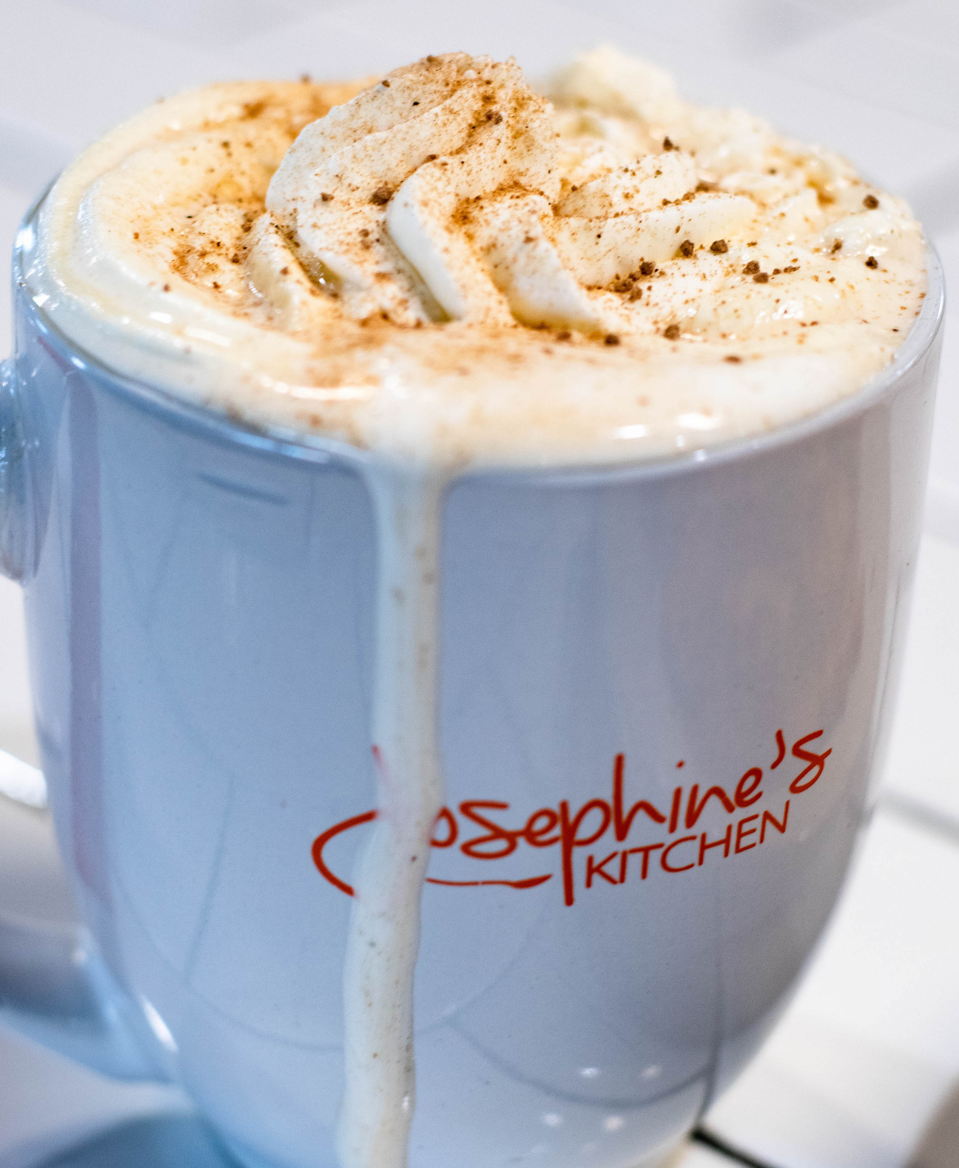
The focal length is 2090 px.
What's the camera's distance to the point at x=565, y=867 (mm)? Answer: 216
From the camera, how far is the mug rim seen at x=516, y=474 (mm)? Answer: 194
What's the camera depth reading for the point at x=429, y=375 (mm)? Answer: 200
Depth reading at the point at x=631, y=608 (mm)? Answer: 202
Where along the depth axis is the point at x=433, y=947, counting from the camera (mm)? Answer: 221
